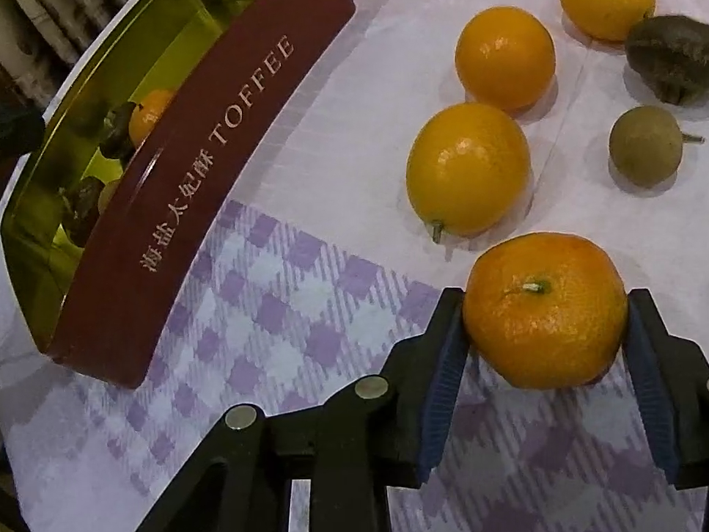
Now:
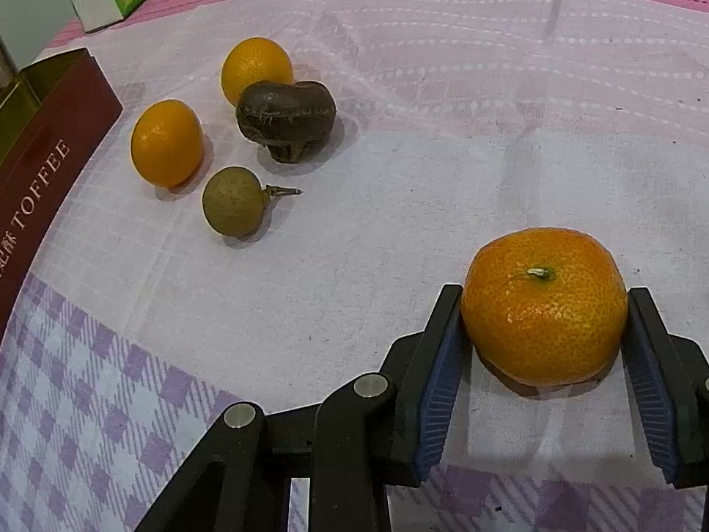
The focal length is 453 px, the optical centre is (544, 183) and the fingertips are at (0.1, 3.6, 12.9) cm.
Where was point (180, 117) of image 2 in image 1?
[532, 30]
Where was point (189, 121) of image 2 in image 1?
[541, 36]
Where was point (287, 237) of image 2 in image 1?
[704, 189]
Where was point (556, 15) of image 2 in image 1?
out of view
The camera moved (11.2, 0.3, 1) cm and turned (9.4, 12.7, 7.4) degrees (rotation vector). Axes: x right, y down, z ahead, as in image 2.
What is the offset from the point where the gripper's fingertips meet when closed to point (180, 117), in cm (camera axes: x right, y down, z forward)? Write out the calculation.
In image 1: (532, 30)
Lens distortion: too large to triangulate
Estimated depth ≈ 14.4 cm
Right of the camera ≈ -15.4 cm
Down from the camera ≈ -2.8 cm
From the fingertips = (right, down, depth) − fingertips = (-15.4, -2.8, 14.4) − (0.1, 3.6, 12.9) = (-15.5, -6.4, 1.5) cm
Would the fingertips close on that exact spot? no
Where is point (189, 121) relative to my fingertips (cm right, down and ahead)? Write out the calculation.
In image 1: (541, 36)
Lens distortion: too large to triangulate
Estimated depth ≈ 14.8 cm
Right of the camera ≈ -15.1 cm
Down from the camera ≈ -2.7 cm
From the fingertips = (right, down, depth) − fingertips = (-15.1, -2.7, 14.8) − (0.1, 3.6, 12.9) = (-15.2, -6.3, 1.9) cm
Would the fingertips close on that exact spot? no
